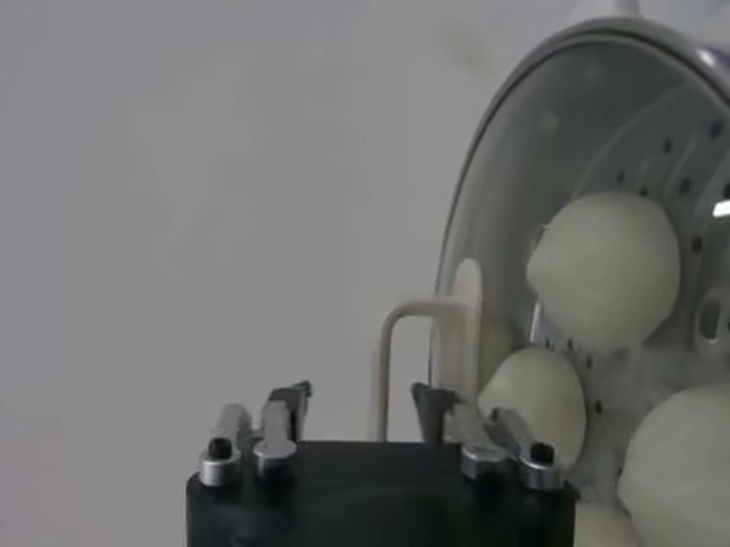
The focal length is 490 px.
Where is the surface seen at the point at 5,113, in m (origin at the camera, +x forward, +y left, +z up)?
(0.518, 0.394, 0.175)

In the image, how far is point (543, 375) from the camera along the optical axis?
0.308m

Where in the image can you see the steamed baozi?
(602, 266)

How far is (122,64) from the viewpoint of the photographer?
20.49 inches

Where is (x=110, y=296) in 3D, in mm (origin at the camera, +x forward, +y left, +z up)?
(534, 284, -26)

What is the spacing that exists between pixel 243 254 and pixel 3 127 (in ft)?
0.972

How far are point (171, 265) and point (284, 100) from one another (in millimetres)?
221

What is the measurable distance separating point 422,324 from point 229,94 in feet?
1.091

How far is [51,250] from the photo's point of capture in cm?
53.0

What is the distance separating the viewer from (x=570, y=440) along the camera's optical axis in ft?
0.967

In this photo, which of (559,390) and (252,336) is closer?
(559,390)

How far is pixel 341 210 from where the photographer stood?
0.544 meters

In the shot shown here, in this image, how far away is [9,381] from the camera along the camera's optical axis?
1.730 ft

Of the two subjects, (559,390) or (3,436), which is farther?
(3,436)

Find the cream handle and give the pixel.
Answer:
(461, 335)

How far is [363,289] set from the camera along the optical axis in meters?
0.547

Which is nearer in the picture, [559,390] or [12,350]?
[559,390]

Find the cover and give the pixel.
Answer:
[510,193]

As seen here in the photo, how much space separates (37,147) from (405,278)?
429 mm

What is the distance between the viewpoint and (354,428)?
54.5 centimetres
